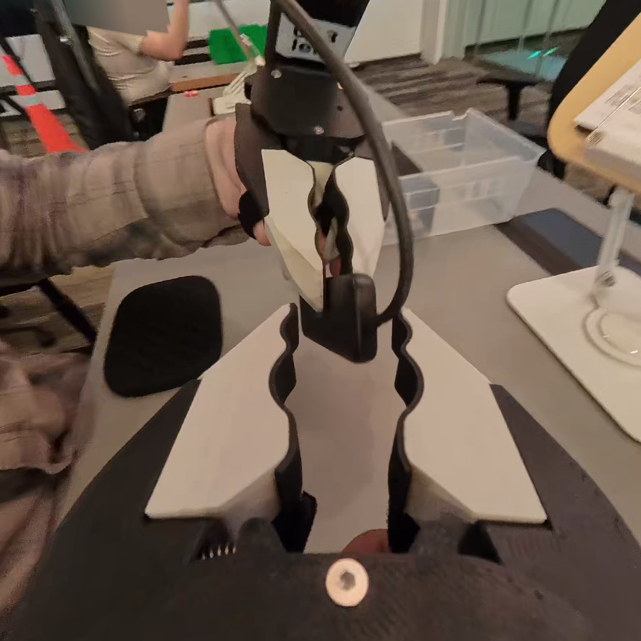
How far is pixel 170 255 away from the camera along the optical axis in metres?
0.369

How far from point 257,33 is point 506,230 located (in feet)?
6.082

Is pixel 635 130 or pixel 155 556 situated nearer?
pixel 155 556

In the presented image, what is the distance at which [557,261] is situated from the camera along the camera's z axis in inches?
17.72

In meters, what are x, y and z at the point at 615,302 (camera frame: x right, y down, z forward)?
(0.340, -0.020, 0.375)

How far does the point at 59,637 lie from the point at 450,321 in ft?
1.314

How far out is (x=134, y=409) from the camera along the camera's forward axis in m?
0.367

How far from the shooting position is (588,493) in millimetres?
60

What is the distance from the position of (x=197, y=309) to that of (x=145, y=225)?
0.131m

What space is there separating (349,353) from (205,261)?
0.447 m

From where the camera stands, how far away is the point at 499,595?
0.044m

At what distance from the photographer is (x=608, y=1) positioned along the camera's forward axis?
1.165 meters

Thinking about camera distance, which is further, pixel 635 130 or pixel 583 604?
pixel 635 130

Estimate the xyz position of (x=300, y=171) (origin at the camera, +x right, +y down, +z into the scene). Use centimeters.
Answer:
(-1.0, -8.1, 19.9)

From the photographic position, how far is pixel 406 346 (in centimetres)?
10.6

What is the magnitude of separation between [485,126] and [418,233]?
222 millimetres

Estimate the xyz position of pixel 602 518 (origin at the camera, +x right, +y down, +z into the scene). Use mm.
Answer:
(51, 36, 56)

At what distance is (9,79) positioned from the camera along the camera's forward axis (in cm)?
345.6

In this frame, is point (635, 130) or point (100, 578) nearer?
point (100, 578)

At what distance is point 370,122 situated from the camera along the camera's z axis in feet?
0.375

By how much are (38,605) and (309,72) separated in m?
0.258
